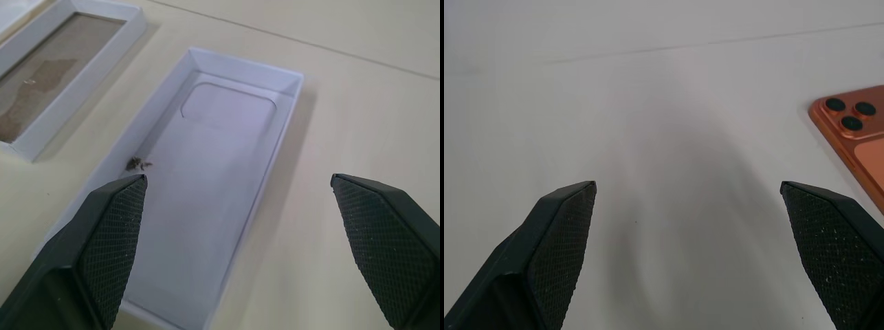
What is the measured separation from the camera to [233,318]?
0.499ft

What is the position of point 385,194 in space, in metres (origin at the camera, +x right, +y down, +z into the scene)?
(0.047, 0.008, 0.075)

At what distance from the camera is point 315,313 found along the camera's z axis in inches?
5.95

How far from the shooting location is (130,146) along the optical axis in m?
0.216

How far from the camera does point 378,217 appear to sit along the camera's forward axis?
74 millimetres

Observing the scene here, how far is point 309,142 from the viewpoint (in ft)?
0.716

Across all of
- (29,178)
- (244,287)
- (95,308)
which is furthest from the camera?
(29,178)

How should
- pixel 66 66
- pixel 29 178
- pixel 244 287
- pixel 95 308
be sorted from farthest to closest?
pixel 66 66, pixel 29 178, pixel 244 287, pixel 95 308

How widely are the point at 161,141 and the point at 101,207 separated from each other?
16.2 centimetres

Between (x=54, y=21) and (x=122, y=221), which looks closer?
(x=122, y=221)

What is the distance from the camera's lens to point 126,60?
28.9 centimetres

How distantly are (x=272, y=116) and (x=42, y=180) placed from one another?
0.644 ft

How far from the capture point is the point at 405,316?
0.064 metres

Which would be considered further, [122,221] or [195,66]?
[195,66]

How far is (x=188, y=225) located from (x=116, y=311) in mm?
112

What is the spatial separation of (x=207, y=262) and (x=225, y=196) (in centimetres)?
4.7

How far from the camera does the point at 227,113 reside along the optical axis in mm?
241

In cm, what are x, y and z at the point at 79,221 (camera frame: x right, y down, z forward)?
(-3.3, 1.4, 6.5)

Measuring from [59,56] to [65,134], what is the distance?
0.120 meters

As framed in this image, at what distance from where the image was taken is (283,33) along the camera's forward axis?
0.300 meters

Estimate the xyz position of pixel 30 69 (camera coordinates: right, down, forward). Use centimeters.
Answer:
(-20.0, -10.3, 28.8)

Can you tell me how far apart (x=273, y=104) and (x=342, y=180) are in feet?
0.518

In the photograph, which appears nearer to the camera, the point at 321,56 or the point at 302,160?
the point at 302,160
